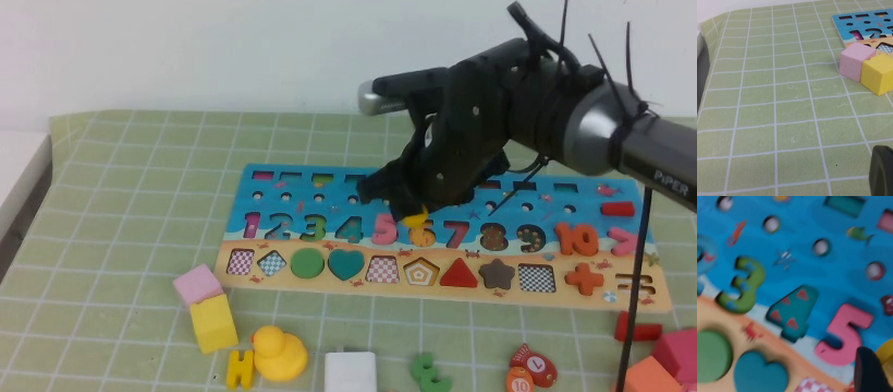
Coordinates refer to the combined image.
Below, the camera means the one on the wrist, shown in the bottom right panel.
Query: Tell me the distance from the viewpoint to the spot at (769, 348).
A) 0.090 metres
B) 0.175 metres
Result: B
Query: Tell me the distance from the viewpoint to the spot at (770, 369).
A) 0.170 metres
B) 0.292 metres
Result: A
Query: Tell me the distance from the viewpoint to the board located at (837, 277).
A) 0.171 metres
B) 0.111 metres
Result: A
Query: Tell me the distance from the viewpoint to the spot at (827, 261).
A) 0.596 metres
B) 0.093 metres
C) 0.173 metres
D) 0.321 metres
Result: C
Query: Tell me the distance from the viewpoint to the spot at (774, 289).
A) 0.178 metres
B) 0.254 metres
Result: A
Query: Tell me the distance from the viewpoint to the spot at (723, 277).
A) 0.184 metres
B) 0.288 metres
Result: A
